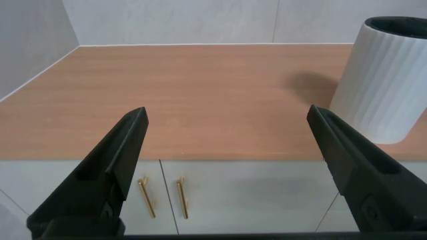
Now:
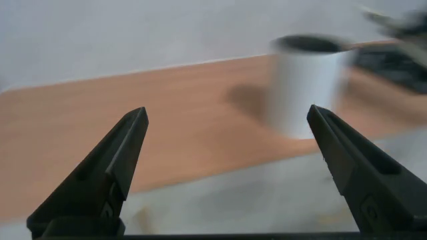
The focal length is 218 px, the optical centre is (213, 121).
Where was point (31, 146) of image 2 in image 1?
[90, 99]
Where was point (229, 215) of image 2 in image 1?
[262, 206]
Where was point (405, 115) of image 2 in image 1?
out of view
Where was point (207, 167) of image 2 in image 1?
[253, 151]
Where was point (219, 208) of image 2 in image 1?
[254, 197]
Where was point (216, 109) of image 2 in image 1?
[270, 93]
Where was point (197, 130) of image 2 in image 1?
[246, 112]
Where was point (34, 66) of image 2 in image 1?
[103, 29]
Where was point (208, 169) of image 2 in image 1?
[253, 153]
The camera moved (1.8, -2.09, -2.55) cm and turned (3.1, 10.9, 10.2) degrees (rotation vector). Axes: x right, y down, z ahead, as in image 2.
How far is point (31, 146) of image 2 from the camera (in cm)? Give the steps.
Same point in image 1: (90, 99)
Lens distortion: small
Corrected for the turn = (90, 99) rotated by (-3.1, -10.9, -10.2) degrees = (27, 138)
Parallax in y = 138 - 146 = -8 px, too small to triangulate
Depth ≈ 50.6 cm
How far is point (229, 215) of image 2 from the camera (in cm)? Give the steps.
Same point in image 1: (262, 206)
Lens distortion: small
Corrected for the turn = (262, 206) rotated by (-3.1, -10.9, -10.2) degrees = (236, 211)
Parallax in x = 236 - 229 = 7 px, too small to triangulate
Depth ≈ 58.3 cm
